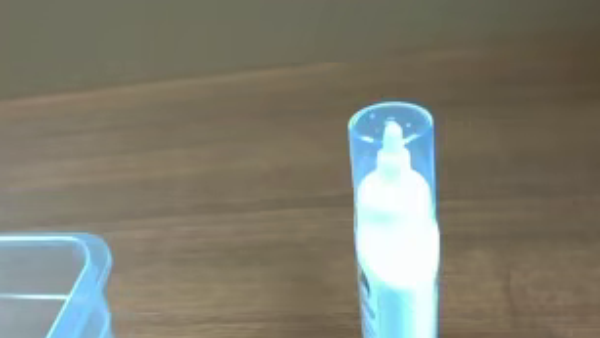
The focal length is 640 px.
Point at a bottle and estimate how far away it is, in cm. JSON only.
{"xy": [391, 126], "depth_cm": 21.4}
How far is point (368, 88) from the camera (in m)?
0.55
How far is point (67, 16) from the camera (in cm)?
60.0
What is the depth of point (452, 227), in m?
0.38
